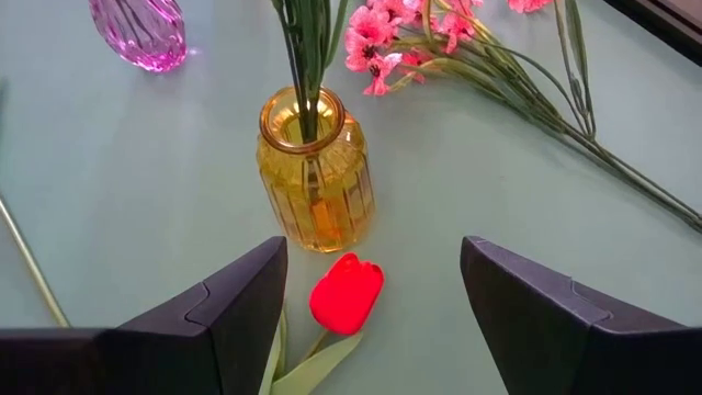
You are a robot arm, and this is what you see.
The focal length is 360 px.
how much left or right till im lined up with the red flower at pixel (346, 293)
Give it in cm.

Left by 1.2 cm

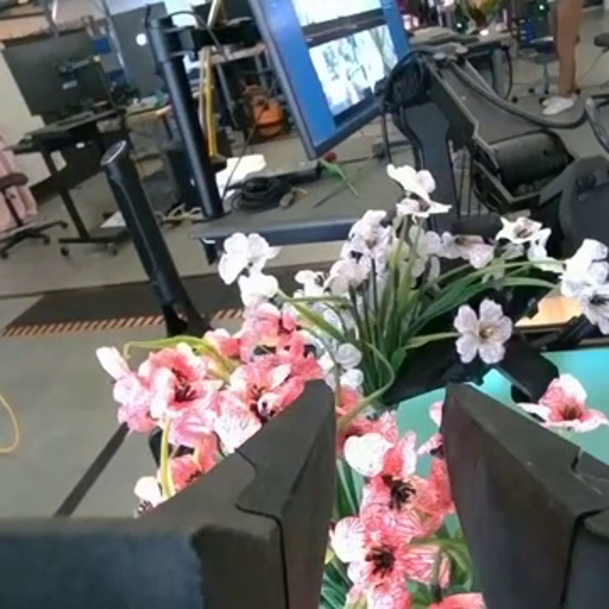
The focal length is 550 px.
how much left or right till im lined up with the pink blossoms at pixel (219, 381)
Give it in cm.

Left by 6.0 cm

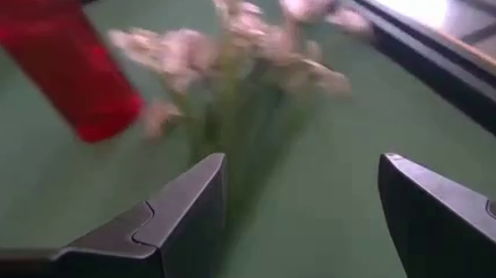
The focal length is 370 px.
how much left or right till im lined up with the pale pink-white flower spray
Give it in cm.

Left by 2.3 cm

